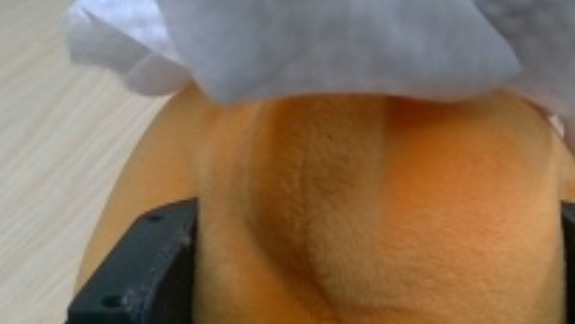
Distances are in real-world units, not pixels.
Between the spot at pixel x=350, y=322 and the spot at pixel x=435, y=102, what's the distance?
Approximately 0.032 meters.
Between the spot at pixel x=29, y=204 and the spot at pixel x=252, y=271, what's the distance?
Approximately 0.239 meters.
Between the spot at pixel x=353, y=232 and the spot at pixel x=376, y=271, what's the distance?
Approximately 0.006 meters.
How far back from the lens is the spot at pixel x=435, y=102?
Approximately 0.085 meters.
